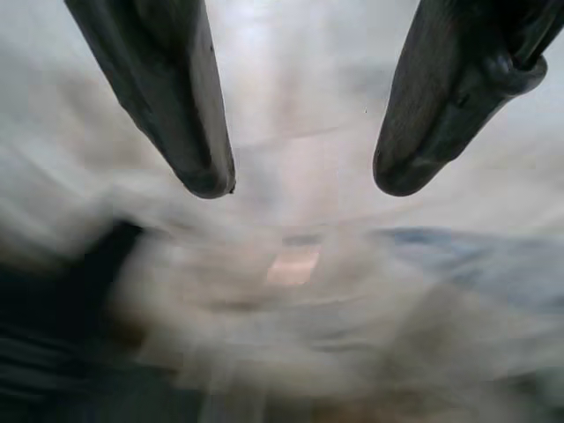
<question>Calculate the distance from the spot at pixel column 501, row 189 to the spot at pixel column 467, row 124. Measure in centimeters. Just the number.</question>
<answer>90.4</answer>
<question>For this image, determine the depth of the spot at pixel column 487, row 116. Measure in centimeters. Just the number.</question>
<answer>6.4</answer>
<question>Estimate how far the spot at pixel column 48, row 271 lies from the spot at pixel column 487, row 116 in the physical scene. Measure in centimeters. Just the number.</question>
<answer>93.5</answer>
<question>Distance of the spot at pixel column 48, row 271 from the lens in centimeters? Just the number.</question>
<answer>79.3</answer>
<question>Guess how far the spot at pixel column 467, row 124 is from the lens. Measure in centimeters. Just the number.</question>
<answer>6.4</answer>
